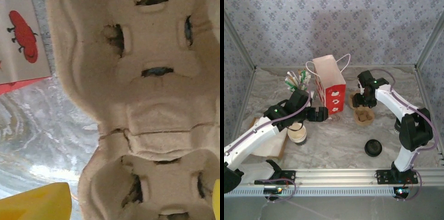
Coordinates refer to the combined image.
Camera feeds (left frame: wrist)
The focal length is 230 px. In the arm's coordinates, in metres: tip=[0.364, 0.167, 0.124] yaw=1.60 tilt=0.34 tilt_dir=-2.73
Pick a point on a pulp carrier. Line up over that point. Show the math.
Pulp carrier: at (151, 79)
Spot straight below the gripper: (150, 158)
Gap right in the image ≈ -0.002 m
Gap up in the image ≈ 0.043 m
Image right, in the arm's axes = (cos(yaw), sin(yaw)) = (cos(1.60), sin(1.60)) = (-0.029, 1.000)
Image up, in the arm's axes = (-sin(yaw), cos(yaw)) = (-1.000, -0.029)
Move = gap right × image right + gap up × image up = -0.002 × (-0.029, 1.000) + 0.043 × (-1.000, -0.029) = (-0.043, -0.003) m
Target = tip + move = (0.364, 0.167) + (-0.043, -0.003) = (0.321, 0.164) m
Distance to move = √((-0.043)² + (-0.003)²) = 0.043 m
Lined up already (within 0.02 m)? 0.043 ≥ 0.02, so no
